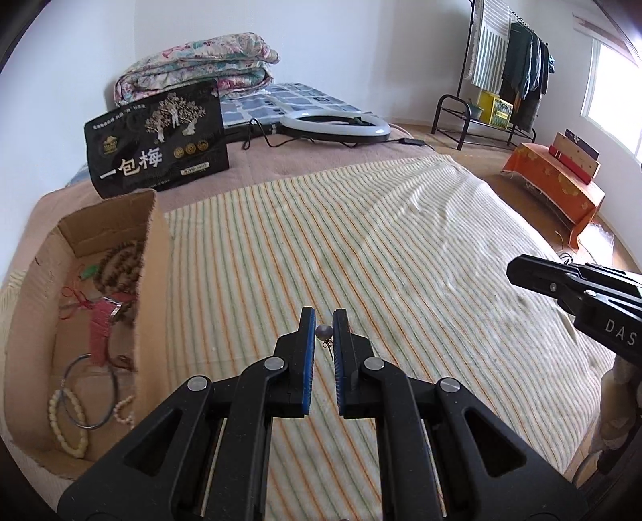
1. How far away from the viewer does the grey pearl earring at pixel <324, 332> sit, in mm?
138 mm
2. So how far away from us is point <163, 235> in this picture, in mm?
207 mm
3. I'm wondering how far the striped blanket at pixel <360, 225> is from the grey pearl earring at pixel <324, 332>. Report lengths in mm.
164 mm
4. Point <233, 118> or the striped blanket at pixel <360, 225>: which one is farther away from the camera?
Point <233, 118>
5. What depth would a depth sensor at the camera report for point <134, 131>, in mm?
259 mm
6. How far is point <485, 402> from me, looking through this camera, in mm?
139 mm
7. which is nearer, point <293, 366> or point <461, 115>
Point <293, 366>
